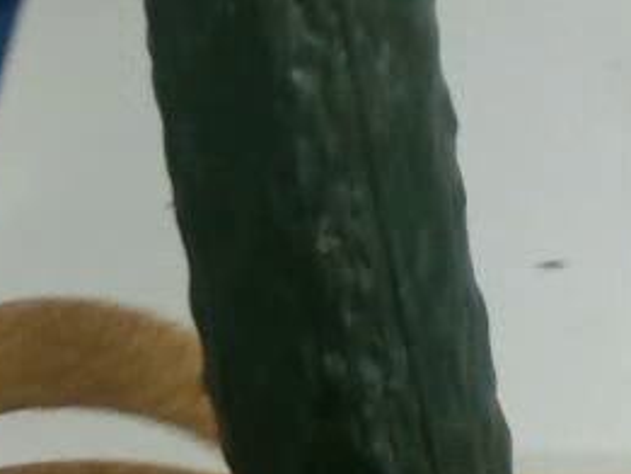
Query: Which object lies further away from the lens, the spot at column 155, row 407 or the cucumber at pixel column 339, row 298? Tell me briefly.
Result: Looks like the spot at column 155, row 407.
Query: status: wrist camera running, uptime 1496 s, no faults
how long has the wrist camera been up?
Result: 1496 s
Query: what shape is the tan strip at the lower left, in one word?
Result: curved
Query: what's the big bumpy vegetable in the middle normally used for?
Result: eating, like in salads
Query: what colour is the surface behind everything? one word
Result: white
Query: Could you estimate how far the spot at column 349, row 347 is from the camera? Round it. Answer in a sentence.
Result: It's 0.15 metres away.
